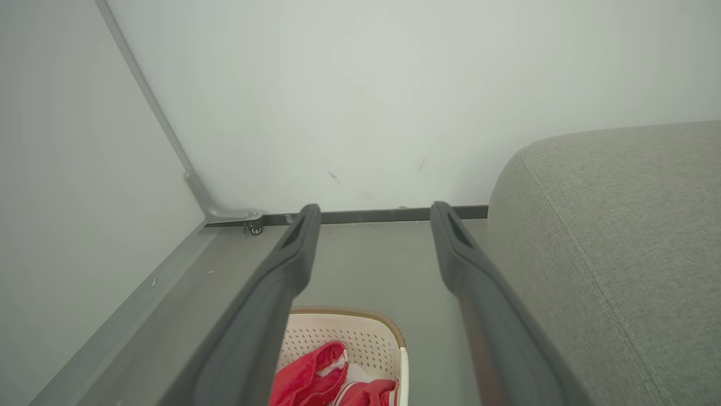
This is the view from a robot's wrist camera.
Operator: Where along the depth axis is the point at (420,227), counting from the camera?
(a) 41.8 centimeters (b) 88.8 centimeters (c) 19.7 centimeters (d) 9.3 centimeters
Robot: b
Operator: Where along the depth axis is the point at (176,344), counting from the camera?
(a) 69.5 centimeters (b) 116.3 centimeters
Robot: a
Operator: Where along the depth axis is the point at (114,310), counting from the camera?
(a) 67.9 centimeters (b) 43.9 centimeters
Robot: a
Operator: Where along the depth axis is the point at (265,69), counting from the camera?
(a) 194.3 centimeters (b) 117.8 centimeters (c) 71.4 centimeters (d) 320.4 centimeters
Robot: c
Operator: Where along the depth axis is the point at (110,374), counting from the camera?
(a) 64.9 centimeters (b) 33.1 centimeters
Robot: a
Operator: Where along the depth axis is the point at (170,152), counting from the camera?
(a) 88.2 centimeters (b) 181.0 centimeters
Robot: a
